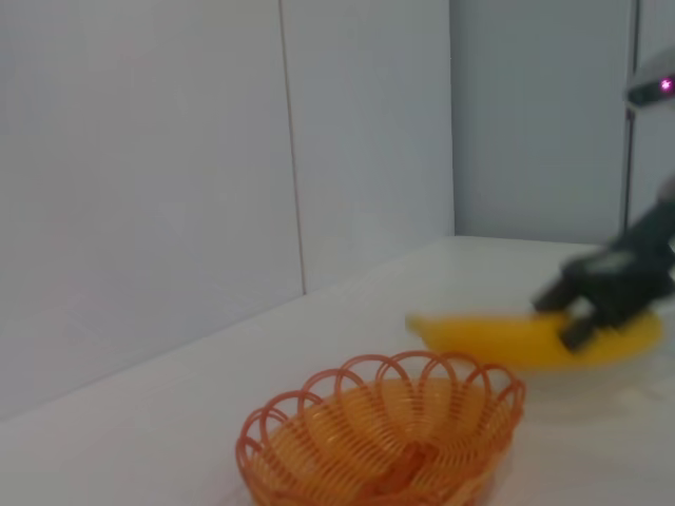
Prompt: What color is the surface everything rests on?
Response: White

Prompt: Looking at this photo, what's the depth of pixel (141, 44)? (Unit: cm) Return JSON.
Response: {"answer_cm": 54.2}

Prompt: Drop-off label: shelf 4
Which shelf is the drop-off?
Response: The drop-off is shelf 4.

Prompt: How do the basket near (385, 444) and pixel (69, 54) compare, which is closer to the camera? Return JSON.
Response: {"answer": "basket near (385, 444)"}

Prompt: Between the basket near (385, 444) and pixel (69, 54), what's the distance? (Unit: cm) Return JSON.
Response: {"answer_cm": 36.8}

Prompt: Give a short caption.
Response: Robot hand grasping a banana near a basket

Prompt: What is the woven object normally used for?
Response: Holding fruit or bread

